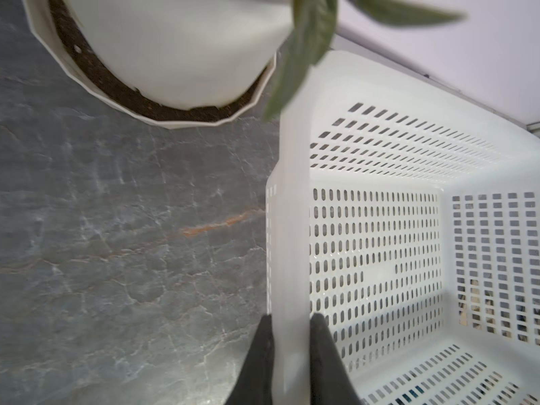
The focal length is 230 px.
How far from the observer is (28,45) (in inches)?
6.10

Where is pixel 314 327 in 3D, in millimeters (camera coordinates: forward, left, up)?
(70, -14, -36)

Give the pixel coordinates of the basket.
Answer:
[291,228]

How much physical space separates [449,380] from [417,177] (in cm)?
20.3

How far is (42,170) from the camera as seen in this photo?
0.509ft

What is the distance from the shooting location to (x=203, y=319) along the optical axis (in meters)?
0.187

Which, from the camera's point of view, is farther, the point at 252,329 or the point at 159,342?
the point at 252,329

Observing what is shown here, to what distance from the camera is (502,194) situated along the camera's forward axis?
238 mm

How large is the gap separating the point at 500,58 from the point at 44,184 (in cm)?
52.0

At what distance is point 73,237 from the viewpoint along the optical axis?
159 mm

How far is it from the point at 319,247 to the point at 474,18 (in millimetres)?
306

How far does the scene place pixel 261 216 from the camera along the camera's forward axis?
0.209 m

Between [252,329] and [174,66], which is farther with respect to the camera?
[252,329]

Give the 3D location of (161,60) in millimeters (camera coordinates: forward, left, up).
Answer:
(122, 56, 69)

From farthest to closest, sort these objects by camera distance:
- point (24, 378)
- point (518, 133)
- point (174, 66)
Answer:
point (518, 133), point (24, 378), point (174, 66)

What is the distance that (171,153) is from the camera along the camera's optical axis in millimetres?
184

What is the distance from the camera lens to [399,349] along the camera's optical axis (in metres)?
0.246

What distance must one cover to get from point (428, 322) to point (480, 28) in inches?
13.41
